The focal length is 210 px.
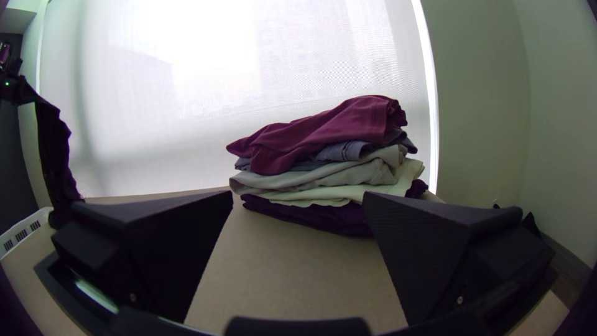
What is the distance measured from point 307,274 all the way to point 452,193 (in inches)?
26.89

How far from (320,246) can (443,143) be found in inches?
25.05

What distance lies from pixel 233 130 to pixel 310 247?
42.9 cm

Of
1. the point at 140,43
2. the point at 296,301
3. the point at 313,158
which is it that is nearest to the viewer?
the point at 296,301

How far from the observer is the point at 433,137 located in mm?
671

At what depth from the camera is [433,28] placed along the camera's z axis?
562mm

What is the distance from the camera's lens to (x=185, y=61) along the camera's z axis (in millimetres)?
550

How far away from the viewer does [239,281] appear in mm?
223

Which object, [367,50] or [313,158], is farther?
[367,50]

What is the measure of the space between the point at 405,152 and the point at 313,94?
366 mm

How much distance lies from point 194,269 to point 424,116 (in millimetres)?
770

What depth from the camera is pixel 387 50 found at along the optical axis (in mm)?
594

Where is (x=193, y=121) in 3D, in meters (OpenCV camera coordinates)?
(-0.319, -0.065, 0.587)

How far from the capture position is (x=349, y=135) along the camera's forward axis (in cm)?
26.8

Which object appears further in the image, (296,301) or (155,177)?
(155,177)

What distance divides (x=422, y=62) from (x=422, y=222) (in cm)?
73.8

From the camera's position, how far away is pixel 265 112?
605 mm

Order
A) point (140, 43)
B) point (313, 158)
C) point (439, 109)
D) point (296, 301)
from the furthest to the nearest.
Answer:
point (439, 109) > point (140, 43) > point (313, 158) > point (296, 301)

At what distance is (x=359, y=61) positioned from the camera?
0.596 m

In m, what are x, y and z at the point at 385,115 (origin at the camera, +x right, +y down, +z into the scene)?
(0.115, -0.036, 0.267)

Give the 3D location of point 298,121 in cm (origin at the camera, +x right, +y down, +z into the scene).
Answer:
(0.0, -3.6, 36.4)

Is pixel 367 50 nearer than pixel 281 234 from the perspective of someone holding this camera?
No

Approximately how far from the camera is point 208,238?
0.078 m
